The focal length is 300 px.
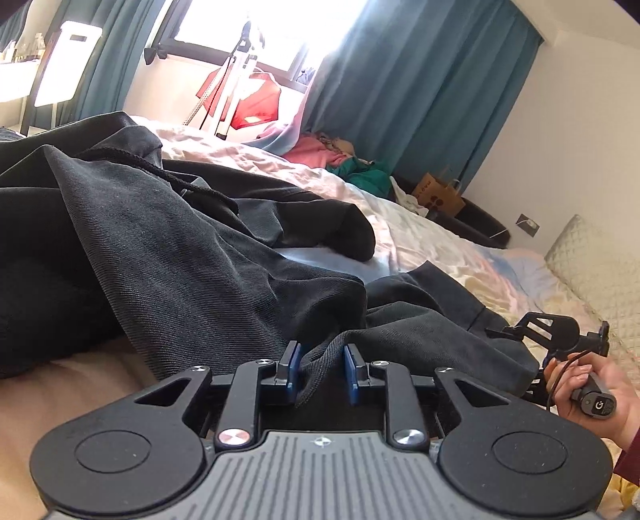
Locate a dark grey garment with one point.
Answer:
(200, 260)

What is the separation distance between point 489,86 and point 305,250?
2.177 metres

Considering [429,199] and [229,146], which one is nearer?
[229,146]

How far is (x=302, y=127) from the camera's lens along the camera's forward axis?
135.8cm

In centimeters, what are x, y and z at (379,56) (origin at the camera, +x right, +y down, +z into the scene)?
(32.9, -130.0, 137.1)

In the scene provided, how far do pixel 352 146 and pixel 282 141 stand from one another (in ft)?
1.486

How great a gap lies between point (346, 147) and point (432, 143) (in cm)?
70.1

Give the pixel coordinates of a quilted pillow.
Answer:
(600,264)

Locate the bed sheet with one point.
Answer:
(420, 240)

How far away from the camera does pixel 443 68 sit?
1438 millimetres

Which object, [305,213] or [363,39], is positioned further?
[363,39]

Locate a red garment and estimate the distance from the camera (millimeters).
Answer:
(256,104), 1187 millimeters

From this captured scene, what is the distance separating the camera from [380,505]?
0.041 m

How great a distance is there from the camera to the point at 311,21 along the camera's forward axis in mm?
1354

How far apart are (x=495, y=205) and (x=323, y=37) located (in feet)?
5.163

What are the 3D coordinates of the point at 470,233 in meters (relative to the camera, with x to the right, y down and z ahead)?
(0.722, -0.224, 1.327)

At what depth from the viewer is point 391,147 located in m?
1.743

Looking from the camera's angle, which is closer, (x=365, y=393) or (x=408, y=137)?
(x=365, y=393)

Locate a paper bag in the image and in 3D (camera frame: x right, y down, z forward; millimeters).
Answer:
(438, 192), at (737, -548, 1749)

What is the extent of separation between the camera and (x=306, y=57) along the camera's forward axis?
1480 millimetres

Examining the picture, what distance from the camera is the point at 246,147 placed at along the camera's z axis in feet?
1.976

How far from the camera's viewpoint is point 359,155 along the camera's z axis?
1732 millimetres
